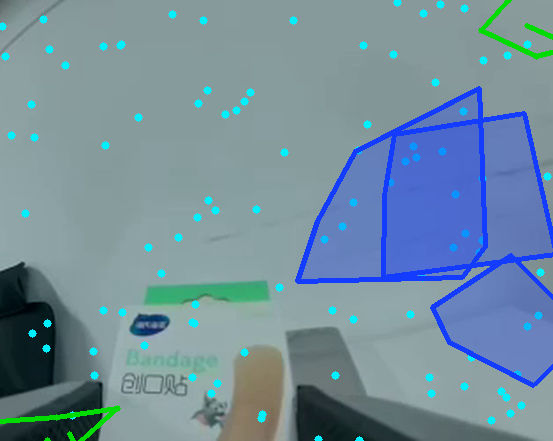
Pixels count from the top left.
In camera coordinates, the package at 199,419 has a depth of 0.070 metres.
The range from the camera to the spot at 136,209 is 0.637 metres.
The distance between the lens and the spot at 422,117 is 0.618 metres.
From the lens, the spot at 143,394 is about 0.070 metres away.
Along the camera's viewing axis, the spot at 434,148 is 0.613 metres out.
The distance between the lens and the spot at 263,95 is 0.636 metres.
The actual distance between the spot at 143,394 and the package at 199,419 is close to 0.021 metres.
